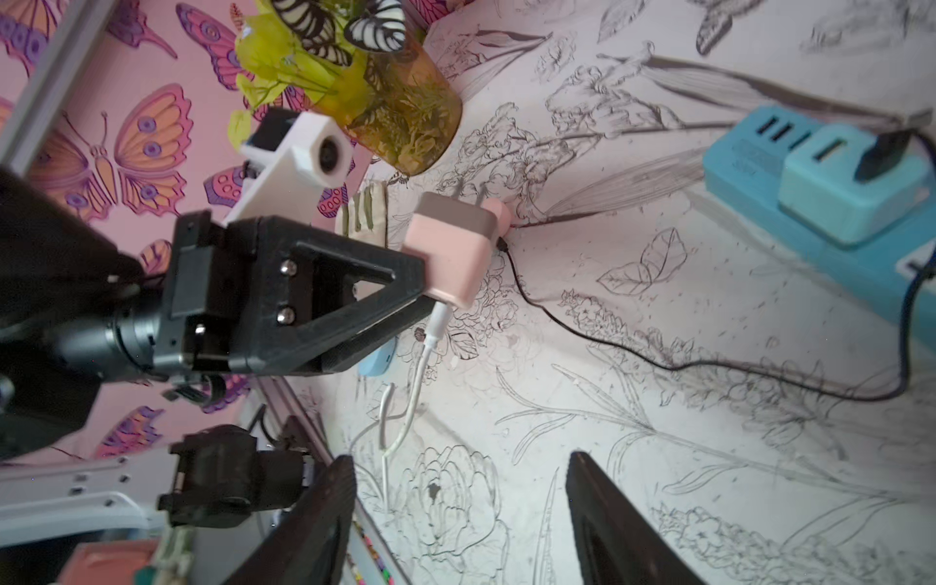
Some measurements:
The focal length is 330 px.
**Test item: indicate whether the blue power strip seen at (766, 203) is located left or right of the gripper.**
The answer is right.

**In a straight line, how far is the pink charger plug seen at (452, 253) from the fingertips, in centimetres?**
8.7 cm.

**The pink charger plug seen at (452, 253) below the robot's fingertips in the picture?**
No.

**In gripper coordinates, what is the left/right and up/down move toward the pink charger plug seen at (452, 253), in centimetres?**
It's 0.5 cm to the left and 3.3 cm up in the gripper's frame.

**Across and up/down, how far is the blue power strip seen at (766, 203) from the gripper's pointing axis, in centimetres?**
Aligning the claw with the blue power strip seen at (766, 203) in the gripper frame takes 17.9 cm to the right and 4.2 cm up.

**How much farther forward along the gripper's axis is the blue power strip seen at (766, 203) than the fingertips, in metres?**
0.132 m from the fingertips.

